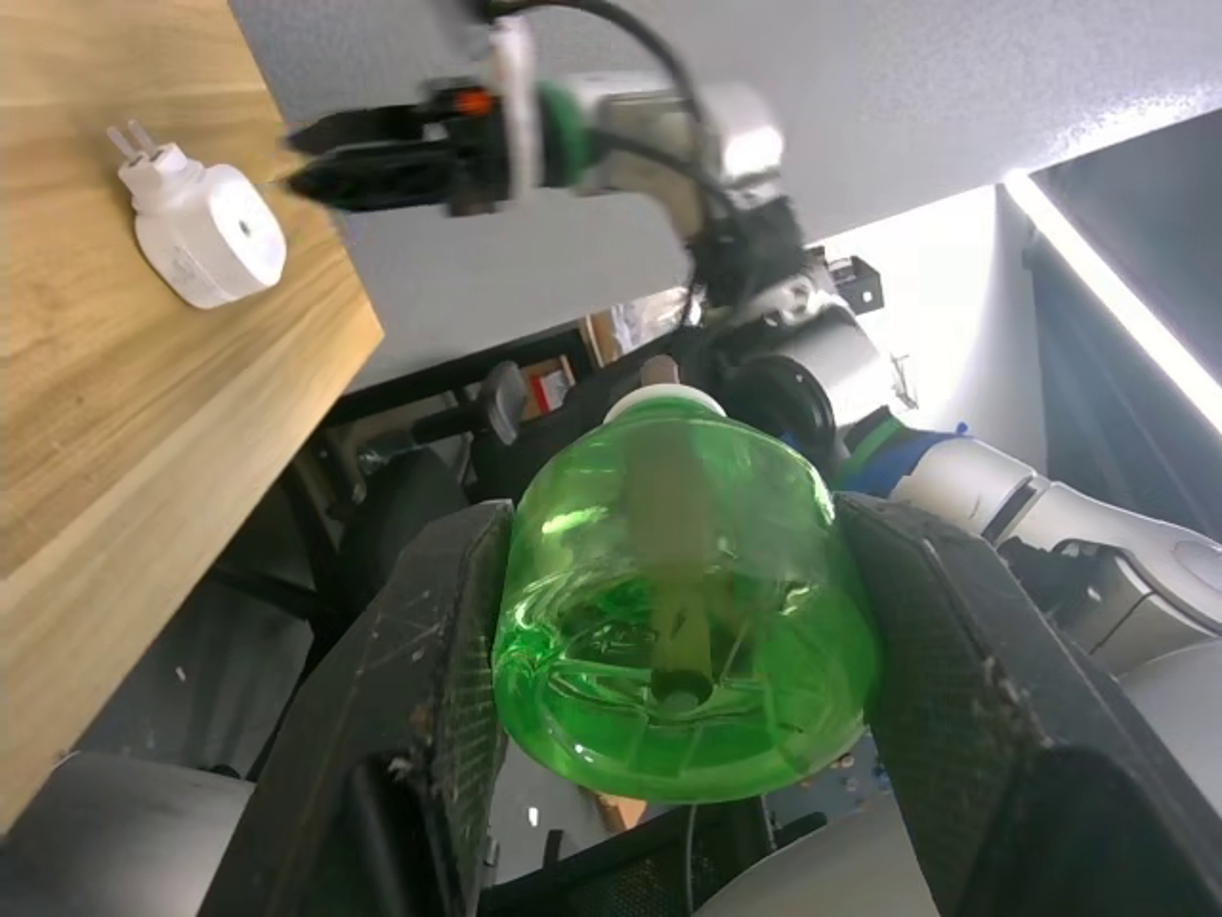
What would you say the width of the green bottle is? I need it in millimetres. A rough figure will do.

~39 millimetres

